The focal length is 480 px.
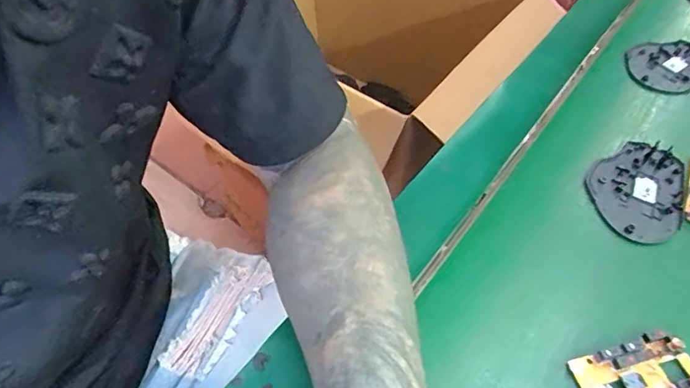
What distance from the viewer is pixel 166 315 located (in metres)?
0.452

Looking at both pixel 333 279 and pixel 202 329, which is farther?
pixel 202 329

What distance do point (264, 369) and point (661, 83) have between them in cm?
47.8

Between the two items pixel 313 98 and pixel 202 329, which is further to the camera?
pixel 202 329

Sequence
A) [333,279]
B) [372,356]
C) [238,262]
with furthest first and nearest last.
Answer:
[238,262] → [333,279] → [372,356]

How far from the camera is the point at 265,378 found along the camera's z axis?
28.5 cm

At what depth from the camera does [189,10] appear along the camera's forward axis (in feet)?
0.750

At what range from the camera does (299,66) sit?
0.271 m

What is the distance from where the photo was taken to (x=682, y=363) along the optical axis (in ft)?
0.978

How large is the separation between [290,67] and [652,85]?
410 millimetres

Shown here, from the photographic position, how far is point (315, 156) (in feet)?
0.986

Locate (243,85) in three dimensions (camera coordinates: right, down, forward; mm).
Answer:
(-55, -59, 261)

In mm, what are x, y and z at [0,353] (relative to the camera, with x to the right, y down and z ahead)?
(-183, 85, 262)

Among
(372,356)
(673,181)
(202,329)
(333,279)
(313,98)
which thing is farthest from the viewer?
(202,329)

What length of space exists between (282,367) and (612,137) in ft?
1.148

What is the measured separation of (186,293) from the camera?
18.37 inches

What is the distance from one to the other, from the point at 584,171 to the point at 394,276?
234 mm

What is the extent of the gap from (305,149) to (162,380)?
0.267m

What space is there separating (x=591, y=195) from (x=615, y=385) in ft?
0.513

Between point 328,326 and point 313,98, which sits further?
point 313,98

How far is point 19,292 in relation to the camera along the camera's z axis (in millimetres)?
248

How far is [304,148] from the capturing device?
0.299 metres

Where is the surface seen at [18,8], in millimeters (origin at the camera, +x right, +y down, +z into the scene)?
(-116, -66, 172)
